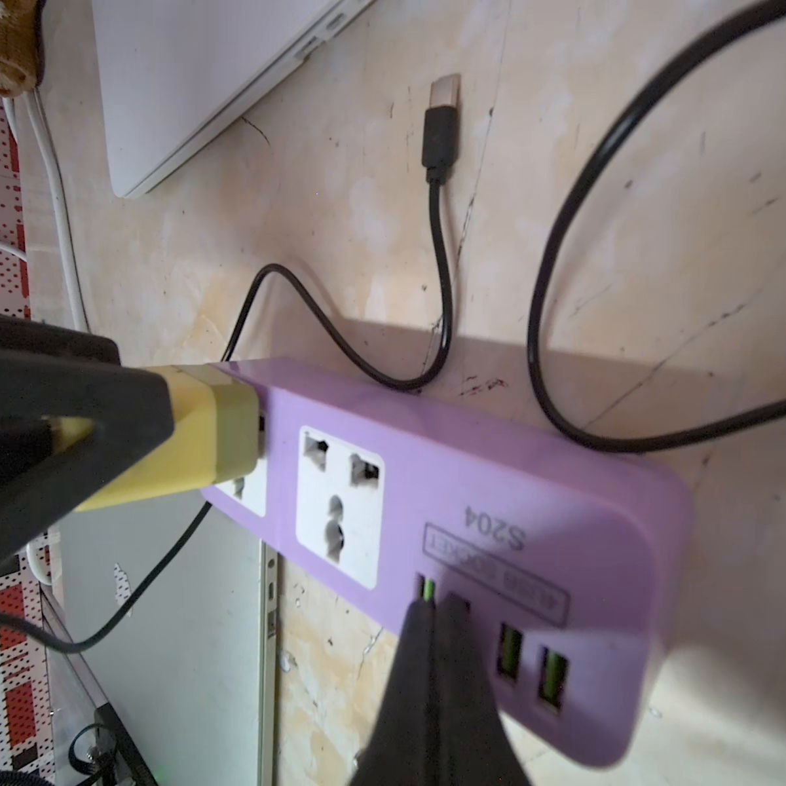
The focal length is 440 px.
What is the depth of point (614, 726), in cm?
7.9
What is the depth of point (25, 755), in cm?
49.6
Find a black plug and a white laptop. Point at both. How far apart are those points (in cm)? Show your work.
Black plug: at (439, 156), depth ≈ 12.0 cm
White laptop: at (190, 58), depth ≈ 17.8 cm
Offset across the image ≈ 12.0 cm
Depth offset = 17.8 - 12.0 = 5.8 cm
Straight-line distance = √(offset across the image² + depth offset²) = √(12.0² + 5.8²) = 13.3 cm
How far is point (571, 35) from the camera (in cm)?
10.2
